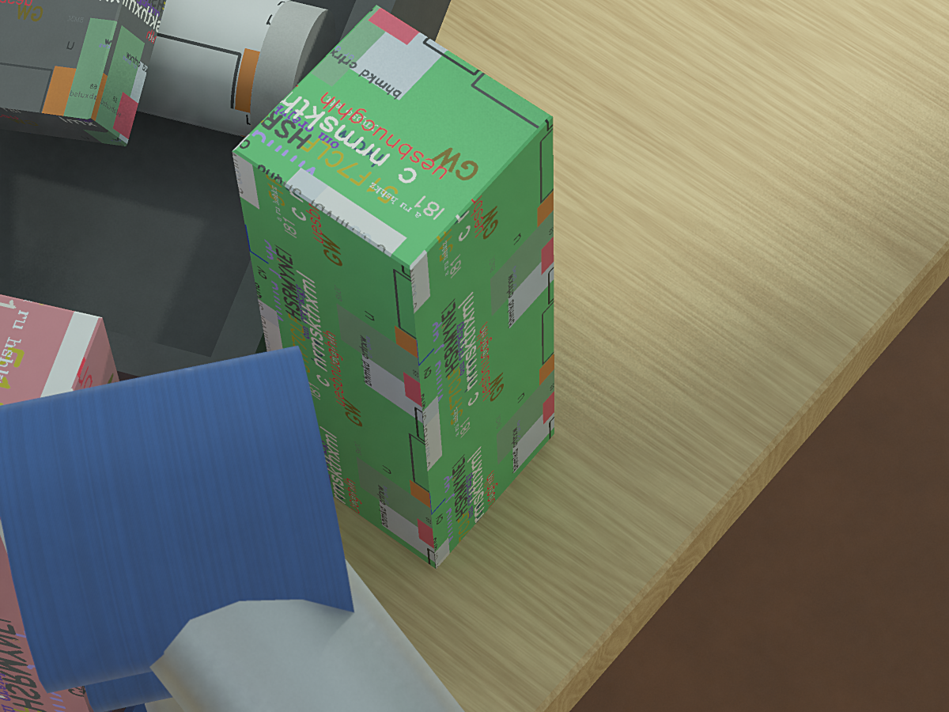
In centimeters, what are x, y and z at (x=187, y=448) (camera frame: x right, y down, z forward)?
(-6.4, 2.1, 65.2)

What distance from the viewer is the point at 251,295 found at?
988mm

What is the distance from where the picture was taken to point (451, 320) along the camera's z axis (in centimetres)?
89.4

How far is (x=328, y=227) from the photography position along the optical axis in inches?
33.87

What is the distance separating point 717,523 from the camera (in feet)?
3.402

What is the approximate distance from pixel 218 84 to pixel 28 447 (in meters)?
0.432

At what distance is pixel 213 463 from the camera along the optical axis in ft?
2.132

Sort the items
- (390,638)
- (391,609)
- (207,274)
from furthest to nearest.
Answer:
(207,274) → (391,609) → (390,638)

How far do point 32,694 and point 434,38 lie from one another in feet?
1.071

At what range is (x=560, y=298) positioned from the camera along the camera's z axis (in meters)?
1.072

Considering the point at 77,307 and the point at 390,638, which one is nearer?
the point at 390,638

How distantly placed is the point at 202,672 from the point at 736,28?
53.8 centimetres

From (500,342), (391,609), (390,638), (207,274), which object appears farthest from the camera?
(207,274)

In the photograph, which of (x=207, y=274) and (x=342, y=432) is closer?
(x=342, y=432)

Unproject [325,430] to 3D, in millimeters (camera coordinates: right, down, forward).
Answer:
(-51, 25, 989)

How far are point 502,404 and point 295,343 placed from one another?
0.253 feet

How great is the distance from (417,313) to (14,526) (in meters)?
0.243

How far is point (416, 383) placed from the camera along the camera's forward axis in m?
0.904

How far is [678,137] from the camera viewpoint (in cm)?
110.6

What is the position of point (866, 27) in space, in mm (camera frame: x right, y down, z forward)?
(153, -128, 1130)

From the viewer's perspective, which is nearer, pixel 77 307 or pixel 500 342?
pixel 500 342

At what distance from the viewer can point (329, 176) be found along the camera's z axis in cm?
86.0

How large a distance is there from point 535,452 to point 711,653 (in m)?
0.649
